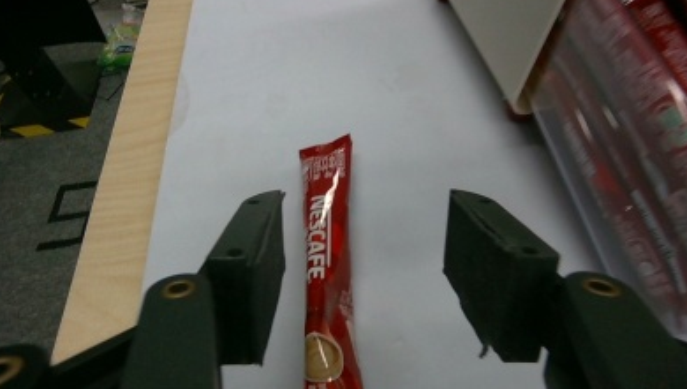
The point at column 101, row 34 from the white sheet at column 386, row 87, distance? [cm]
125.0
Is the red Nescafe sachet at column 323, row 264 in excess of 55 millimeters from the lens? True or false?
true
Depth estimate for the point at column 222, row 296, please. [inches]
2.8
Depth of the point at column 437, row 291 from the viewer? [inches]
5.7
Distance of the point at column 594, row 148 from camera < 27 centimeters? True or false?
true
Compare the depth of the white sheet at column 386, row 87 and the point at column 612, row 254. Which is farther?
white sheet at column 386, row 87
